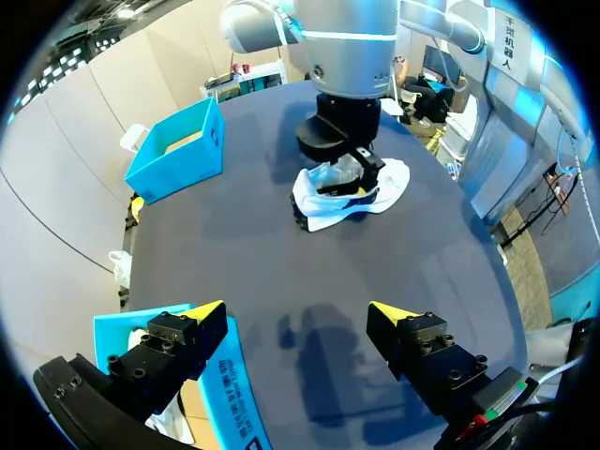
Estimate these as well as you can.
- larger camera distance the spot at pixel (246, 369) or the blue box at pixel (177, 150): the blue box at pixel (177, 150)
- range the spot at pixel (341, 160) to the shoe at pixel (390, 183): 115 mm
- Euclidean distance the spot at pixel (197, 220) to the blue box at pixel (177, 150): 200 mm
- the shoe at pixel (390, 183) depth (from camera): 379 mm
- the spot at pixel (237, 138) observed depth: 636 mm
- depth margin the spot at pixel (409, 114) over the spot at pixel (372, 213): 1383 mm
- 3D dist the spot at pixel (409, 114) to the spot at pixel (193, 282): 2569 mm
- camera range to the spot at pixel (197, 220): 467 mm
